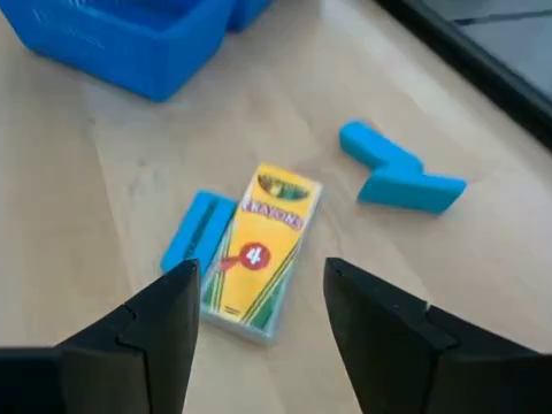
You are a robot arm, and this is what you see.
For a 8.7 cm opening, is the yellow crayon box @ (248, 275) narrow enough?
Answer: Yep
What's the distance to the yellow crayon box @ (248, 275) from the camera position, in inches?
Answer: 6.7 in
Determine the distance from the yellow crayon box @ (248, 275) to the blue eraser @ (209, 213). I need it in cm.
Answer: 4.1 cm
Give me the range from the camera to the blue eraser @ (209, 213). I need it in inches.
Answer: 7.6 in
